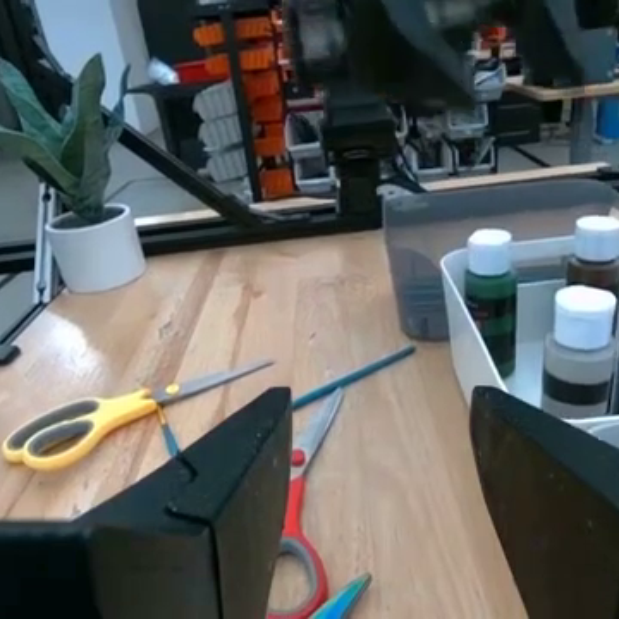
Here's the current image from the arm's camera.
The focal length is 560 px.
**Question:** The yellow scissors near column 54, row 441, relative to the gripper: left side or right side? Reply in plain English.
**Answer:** The side of the gripper that the yellow scissors near column 54, row 441 is on is the left.

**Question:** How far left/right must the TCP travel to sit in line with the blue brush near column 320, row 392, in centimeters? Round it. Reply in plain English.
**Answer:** To line the gripper up with the blue brush near column 320, row 392, it needs to move 1cm left.

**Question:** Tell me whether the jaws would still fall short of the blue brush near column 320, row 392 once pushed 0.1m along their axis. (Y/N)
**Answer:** Y

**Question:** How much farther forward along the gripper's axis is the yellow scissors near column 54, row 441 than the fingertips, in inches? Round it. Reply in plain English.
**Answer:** To be level with the yellow scissors near column 54, row 441, the gripper must still advance 9in.

